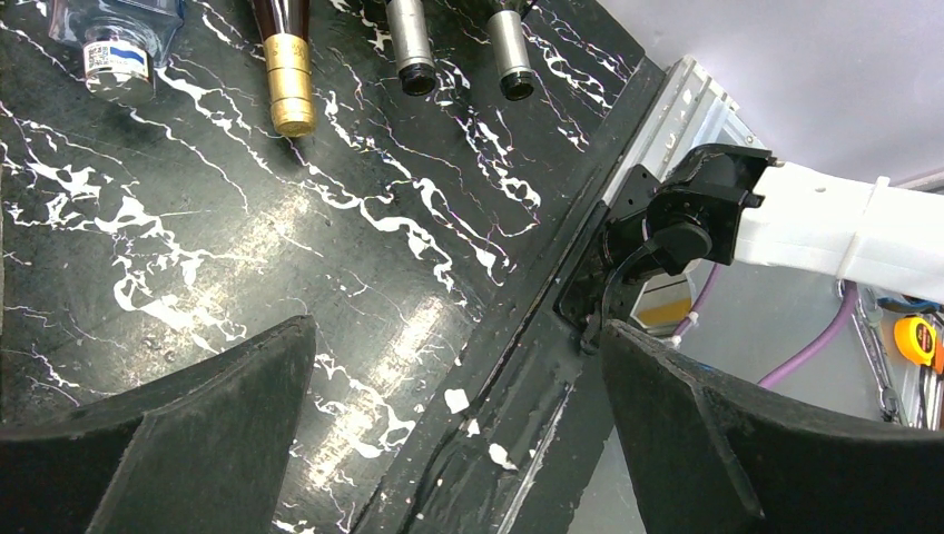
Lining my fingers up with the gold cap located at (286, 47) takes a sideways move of twelve centimetres left.
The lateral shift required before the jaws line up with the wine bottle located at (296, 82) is eleven centimetres left.
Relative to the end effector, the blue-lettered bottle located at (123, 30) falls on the left.
